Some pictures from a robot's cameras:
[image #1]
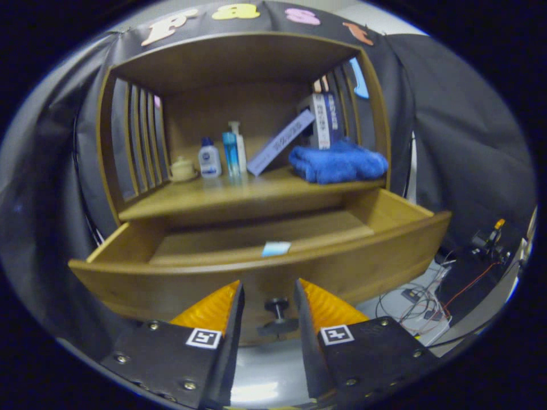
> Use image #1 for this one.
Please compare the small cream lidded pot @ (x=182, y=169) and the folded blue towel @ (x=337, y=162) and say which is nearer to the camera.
folded blue towel
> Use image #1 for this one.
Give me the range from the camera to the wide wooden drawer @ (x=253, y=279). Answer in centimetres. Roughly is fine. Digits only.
14
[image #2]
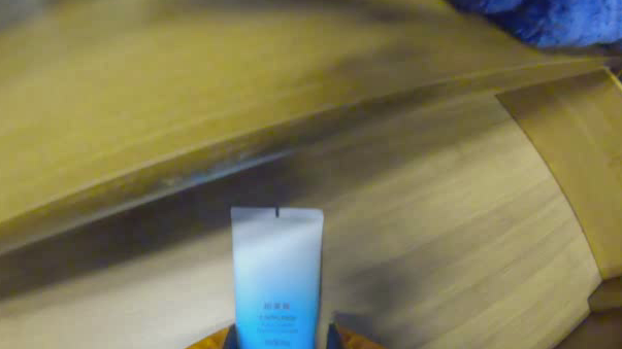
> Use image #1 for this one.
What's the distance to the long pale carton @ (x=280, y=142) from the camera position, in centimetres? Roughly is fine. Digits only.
46
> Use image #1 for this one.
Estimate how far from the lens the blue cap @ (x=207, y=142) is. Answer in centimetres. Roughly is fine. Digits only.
50
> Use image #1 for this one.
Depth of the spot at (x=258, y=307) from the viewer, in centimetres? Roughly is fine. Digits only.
15
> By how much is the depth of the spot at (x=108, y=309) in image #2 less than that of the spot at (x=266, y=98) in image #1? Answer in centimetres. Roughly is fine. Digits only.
41
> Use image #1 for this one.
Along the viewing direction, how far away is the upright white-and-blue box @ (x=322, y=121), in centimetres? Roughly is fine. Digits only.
45
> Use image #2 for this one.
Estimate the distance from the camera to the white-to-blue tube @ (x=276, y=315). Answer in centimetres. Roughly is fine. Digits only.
13
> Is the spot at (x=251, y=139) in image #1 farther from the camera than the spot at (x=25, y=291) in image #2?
Yes
